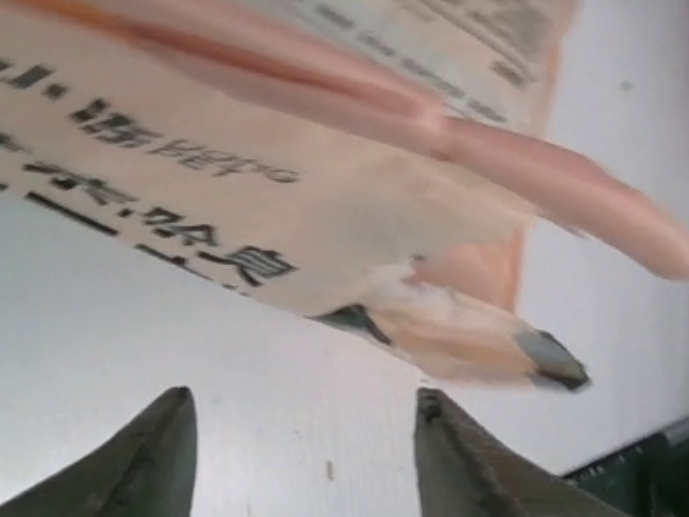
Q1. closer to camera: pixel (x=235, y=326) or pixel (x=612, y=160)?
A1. Pixel (x=235, y=326).

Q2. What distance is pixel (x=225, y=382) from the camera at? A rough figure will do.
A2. Roughly 10 inches.

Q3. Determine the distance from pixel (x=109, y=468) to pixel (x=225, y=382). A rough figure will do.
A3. Roughly 6 inches.

